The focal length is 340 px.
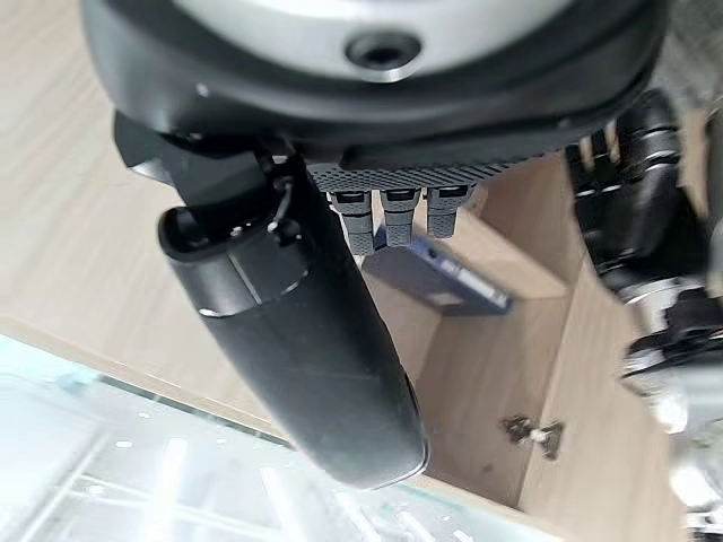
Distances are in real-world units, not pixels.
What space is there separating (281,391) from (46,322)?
350mm

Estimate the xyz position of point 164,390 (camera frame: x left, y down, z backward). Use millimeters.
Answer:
(191, 106, -330)

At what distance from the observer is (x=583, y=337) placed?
0.54 m

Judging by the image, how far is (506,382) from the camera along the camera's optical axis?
59.9 cm

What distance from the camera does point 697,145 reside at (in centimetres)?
55.4

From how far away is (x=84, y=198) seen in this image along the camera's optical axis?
0.31 meters

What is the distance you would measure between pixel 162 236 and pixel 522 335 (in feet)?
2.15

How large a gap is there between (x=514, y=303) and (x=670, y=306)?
40.4 cm

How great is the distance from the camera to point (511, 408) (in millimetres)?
570

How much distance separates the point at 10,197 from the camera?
29.1cm

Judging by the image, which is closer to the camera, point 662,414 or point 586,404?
point 662,414

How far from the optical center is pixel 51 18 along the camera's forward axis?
0.31 meters

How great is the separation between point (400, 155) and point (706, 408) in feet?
0.93

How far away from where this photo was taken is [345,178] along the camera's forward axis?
7.9cm

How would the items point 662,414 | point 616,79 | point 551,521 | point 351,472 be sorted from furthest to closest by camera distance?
point 551,521, point 662,414, point 351,472, point 616,79

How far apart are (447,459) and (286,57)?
697mm

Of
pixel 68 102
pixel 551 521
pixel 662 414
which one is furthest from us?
pixel 551 521

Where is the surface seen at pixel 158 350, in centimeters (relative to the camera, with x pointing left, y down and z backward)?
(19.7, 6.8, -33.0)

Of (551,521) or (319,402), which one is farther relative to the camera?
(551,521)

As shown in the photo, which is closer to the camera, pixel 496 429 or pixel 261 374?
pixel 261 374

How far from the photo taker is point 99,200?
12.52 inches

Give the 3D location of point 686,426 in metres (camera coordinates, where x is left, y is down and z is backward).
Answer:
(-0.214, 0.096, -0.220)

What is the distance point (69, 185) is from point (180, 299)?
0.456 feet
